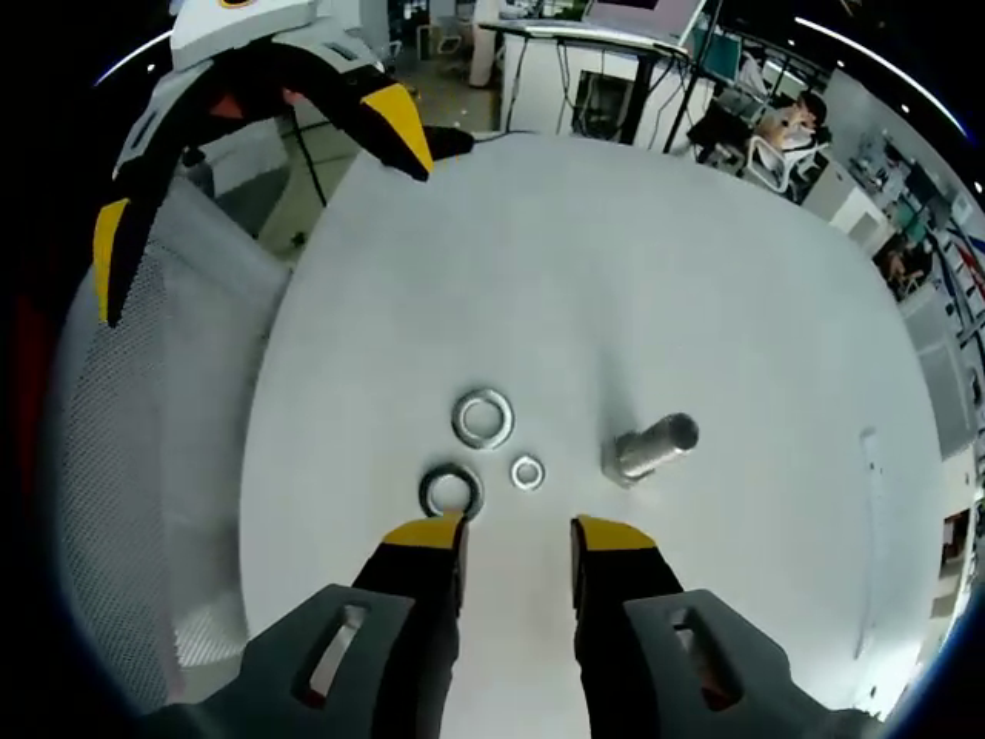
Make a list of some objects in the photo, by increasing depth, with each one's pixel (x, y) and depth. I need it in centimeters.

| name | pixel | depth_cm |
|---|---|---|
| silver metal bolt | [633, 456] | 15.2 |
| metal ring | [436, 474] | 17.2 |
| metal ring | [499, 401] | 19.2 |

